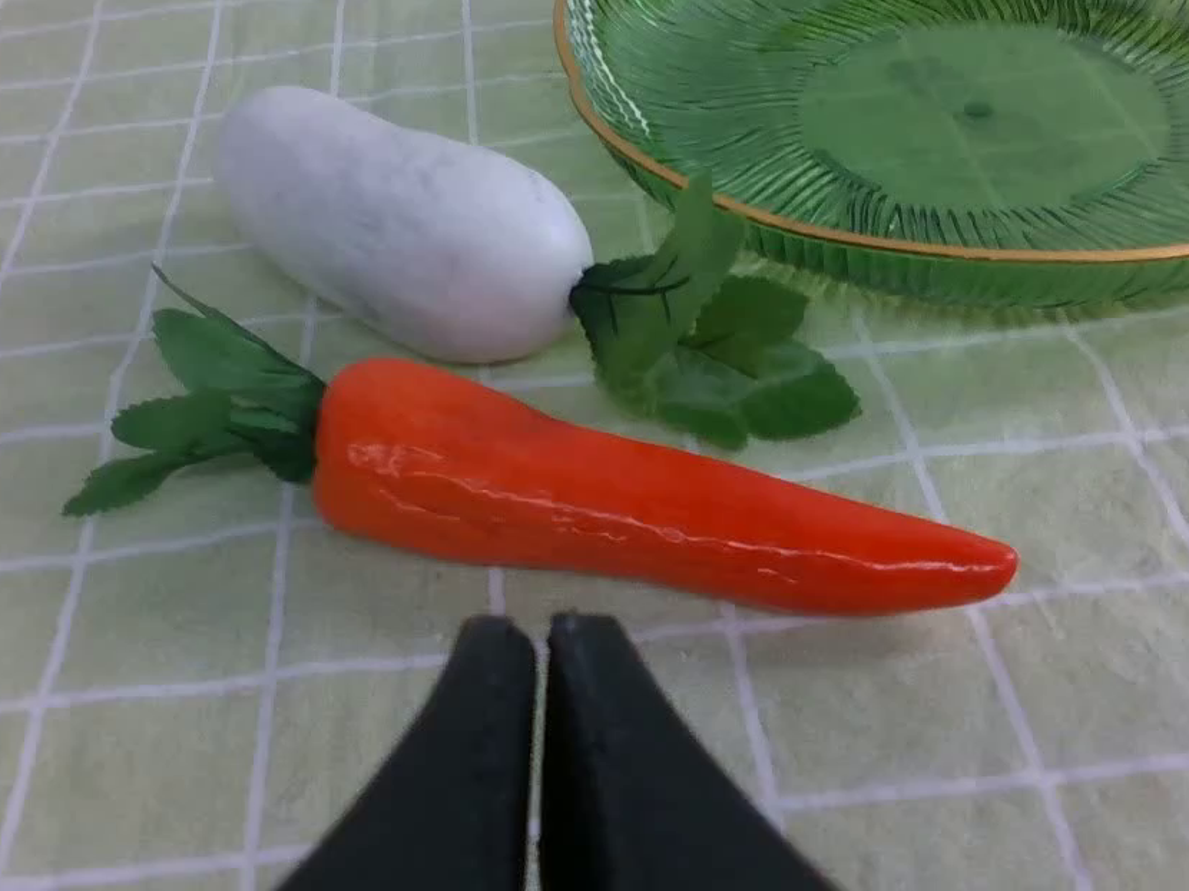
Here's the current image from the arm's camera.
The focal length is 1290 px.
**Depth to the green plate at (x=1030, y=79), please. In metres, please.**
0.402 metres

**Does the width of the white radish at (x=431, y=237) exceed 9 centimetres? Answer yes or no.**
no

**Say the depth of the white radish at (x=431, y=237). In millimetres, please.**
299 millimetres

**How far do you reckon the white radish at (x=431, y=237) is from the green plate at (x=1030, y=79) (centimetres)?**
21.5 centimetres

